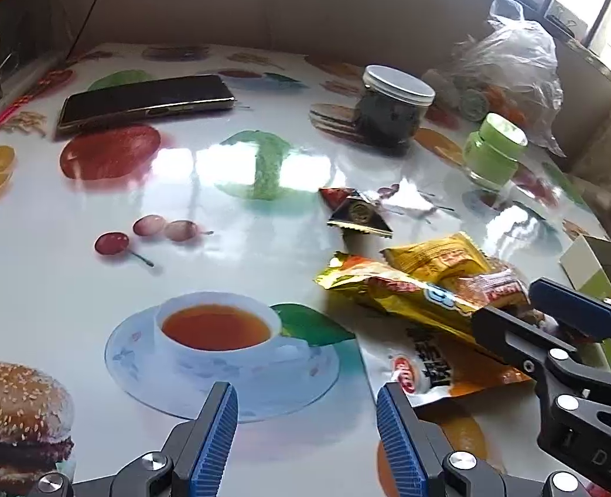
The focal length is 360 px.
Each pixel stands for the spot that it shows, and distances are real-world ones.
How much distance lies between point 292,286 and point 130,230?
10.1 cm

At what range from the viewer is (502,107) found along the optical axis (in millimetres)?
456

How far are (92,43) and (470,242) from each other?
571 millimetres

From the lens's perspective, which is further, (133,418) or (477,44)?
(477,44)

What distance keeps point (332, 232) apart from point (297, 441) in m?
0.131

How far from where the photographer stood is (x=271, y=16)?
1.529ft

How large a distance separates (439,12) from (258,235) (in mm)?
526

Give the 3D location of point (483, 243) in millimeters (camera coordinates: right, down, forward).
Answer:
(142, -8, 265)

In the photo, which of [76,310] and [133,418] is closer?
[133,418]

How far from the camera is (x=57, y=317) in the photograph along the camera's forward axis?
14.8 centimetres

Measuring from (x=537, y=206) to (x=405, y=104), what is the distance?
0.191 metres

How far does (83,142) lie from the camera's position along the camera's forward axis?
24.6 centimetres

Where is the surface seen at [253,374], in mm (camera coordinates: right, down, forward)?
(-23, 56, 154)

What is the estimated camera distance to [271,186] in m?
0.247

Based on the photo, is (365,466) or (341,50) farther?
(341,50)

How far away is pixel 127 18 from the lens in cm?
41.4

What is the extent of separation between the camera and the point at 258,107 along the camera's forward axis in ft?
1.083

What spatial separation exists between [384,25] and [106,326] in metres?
0.563

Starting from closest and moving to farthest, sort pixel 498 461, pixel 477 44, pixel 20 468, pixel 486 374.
pixel 20 468, pixel 498 461, pixel 486 374, pixel 477 44

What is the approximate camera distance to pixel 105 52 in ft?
1.311

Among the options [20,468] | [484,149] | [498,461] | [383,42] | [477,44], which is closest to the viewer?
[20,468]

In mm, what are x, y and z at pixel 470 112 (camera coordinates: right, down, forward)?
(240, -207, 467)

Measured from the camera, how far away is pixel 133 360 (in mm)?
145
